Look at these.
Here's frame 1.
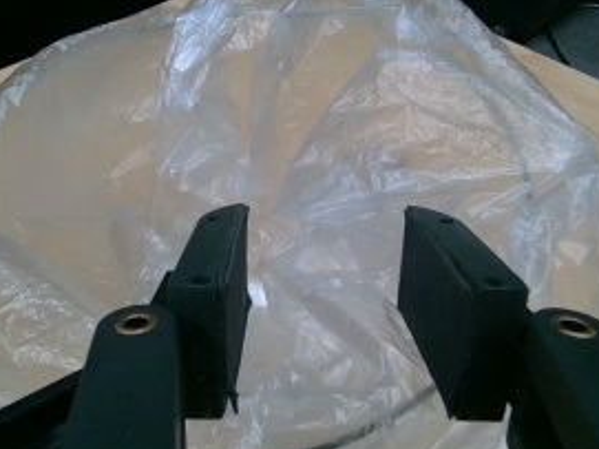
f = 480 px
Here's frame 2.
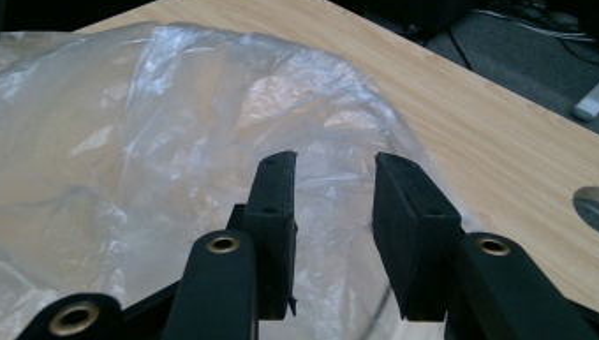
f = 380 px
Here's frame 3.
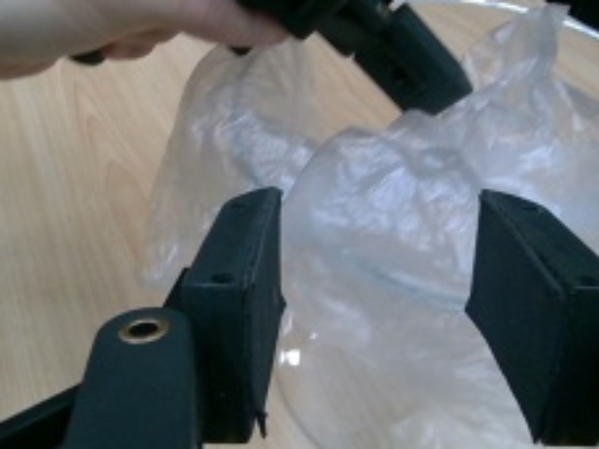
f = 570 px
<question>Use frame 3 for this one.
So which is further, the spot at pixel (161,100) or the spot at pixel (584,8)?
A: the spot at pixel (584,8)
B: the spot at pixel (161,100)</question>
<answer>A</answer>
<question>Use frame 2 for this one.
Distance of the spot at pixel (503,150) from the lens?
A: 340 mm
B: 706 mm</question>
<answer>A</answer>
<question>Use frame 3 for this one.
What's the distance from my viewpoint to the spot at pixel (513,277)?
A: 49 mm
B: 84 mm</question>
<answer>B</answer>
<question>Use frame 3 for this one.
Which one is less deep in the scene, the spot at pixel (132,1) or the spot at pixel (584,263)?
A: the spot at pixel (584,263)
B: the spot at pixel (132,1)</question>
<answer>A</answer>
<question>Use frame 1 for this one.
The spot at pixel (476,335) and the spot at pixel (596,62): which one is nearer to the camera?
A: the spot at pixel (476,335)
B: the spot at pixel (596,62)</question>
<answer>A</answer>
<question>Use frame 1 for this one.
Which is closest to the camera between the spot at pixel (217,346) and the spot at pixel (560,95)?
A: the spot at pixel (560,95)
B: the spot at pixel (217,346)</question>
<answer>B</answer>
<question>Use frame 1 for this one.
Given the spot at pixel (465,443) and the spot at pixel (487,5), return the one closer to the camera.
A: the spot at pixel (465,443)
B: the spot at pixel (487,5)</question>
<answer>A</answer>
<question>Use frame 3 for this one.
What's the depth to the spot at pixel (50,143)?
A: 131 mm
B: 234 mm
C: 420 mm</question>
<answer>C</answer>
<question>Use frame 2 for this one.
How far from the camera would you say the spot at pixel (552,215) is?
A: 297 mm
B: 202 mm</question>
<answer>A</answer>
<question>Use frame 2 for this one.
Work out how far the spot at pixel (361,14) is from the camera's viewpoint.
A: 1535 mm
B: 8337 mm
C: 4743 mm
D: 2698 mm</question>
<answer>A</answer>
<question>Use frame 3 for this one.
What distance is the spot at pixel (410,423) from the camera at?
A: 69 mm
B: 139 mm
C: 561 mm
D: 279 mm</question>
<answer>D</answer>
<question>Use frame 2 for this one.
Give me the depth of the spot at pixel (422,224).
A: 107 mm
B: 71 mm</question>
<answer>B</answer>
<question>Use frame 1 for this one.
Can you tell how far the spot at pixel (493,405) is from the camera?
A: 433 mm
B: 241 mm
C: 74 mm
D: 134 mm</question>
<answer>C</answer>
